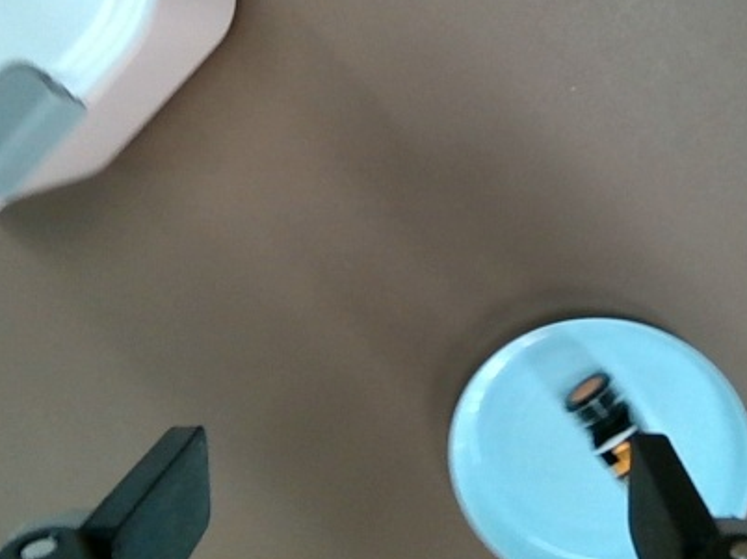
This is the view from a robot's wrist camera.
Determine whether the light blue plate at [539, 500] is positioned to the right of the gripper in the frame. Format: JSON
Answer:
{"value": true}
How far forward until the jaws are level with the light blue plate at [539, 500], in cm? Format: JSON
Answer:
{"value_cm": 28.3}
